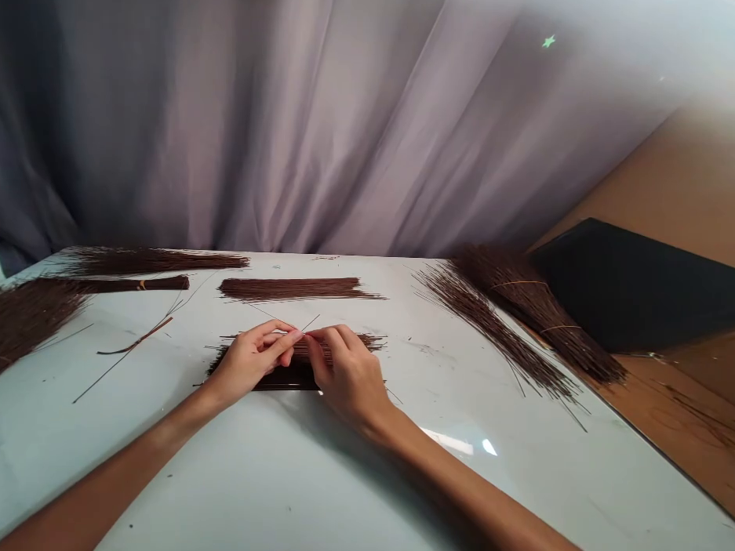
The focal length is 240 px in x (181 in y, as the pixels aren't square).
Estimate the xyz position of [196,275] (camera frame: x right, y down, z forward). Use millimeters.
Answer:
(-371, 1, 461)

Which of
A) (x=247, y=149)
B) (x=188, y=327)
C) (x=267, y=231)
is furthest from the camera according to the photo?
(x=267, y=231)

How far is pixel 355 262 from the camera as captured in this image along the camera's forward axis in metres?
0.658

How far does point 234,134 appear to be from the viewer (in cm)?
37.3

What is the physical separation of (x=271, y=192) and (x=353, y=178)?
180 mm

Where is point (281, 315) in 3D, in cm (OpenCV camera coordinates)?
(-14.5, 9.2, 40.1)

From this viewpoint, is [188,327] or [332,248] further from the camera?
[332,248]

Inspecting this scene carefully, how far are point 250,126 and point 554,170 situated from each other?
57.5 centimetres

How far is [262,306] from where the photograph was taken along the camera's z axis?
41.9 centimetres

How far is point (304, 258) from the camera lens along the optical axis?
62.1 centimetres

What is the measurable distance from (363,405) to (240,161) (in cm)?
53.0

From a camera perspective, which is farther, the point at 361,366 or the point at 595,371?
the point at 595,371

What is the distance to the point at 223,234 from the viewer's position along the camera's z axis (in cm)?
53.2

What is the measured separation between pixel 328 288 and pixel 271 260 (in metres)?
0.193

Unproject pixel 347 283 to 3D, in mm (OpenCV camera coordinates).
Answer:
(-46, 24, 550)

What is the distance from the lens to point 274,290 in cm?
47.2

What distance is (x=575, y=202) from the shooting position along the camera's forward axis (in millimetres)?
657

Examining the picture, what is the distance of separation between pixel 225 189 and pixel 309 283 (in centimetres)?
32.3

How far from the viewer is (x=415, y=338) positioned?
1.522 feet

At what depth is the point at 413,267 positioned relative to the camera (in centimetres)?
67.4

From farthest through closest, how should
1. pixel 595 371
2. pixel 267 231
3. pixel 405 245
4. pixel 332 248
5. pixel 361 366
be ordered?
pixel 405 245
pixel 332 248
pixel 267 231
pixel 595 371
pixel 361 366

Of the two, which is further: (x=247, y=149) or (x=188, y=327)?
(x=247, y=149)

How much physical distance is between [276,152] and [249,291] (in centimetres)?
35.4
